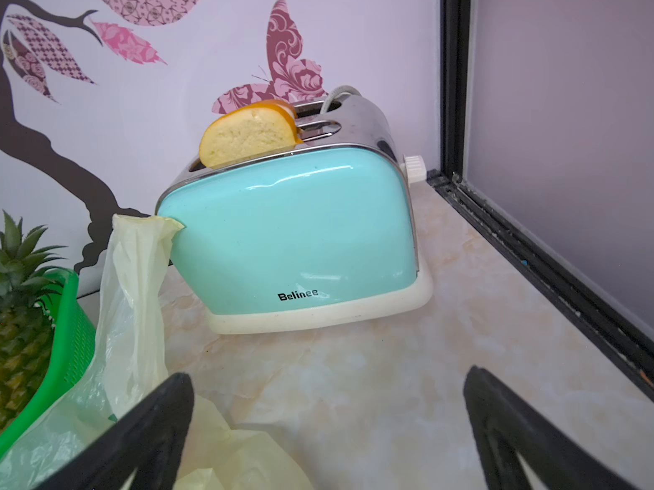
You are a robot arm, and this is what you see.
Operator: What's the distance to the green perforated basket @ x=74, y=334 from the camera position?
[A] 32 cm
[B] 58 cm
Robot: A
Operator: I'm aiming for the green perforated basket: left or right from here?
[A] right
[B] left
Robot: B
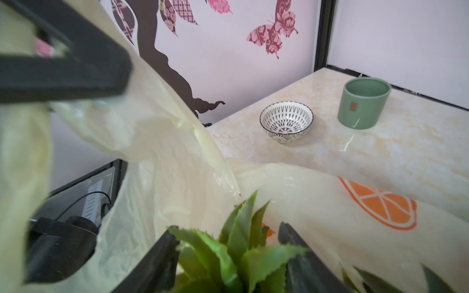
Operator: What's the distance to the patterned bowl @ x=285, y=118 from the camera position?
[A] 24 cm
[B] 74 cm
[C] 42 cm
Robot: C
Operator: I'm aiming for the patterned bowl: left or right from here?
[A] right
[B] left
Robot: A
